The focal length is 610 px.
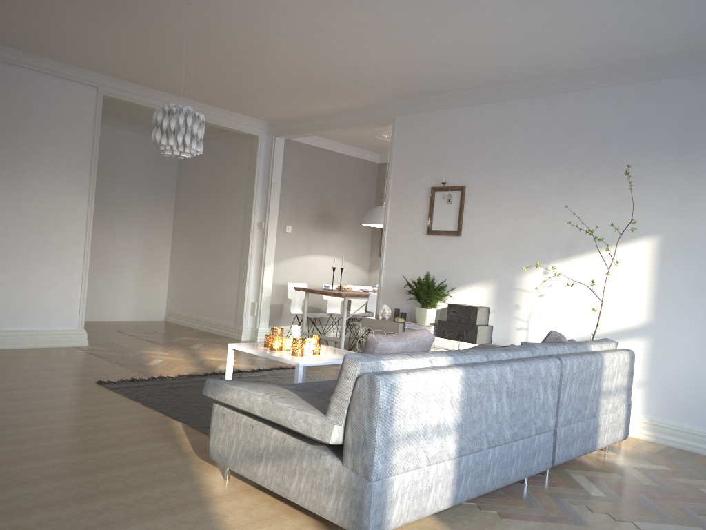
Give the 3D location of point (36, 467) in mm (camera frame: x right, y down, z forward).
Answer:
(-1502, 914, 2899)

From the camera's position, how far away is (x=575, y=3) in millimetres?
3715

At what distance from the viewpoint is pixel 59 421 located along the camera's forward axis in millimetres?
3666

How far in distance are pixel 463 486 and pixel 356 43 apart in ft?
11.2

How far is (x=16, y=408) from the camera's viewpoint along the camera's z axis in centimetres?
386

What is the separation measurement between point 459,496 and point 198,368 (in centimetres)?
356

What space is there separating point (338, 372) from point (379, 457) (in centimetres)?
390

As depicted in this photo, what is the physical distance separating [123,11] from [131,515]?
362 centimetres

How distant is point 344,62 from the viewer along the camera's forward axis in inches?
204

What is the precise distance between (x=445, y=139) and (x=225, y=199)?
351cm

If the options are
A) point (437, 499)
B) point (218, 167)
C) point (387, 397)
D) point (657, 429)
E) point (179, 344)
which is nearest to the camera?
point (387, 397)

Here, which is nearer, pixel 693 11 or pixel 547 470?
pixel 547 470

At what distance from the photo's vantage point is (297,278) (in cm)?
840

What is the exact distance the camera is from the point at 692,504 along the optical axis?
3184mm

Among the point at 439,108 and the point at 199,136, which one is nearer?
the point at 199,136

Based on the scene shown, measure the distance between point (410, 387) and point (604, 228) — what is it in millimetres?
3106

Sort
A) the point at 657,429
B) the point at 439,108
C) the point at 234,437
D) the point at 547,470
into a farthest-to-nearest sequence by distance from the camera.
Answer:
the point at 439,108
the point at 657,429
the point at 547,470
the point at 234,437

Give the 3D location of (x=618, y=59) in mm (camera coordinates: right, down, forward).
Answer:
(1982, -1602, 4559)

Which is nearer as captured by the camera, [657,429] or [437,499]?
[437,499]

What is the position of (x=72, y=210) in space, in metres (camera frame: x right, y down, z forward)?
(-2.85, -0.65, 6.19)

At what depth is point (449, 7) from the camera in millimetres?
3930

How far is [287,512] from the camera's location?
264cm

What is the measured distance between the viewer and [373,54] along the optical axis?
491cm
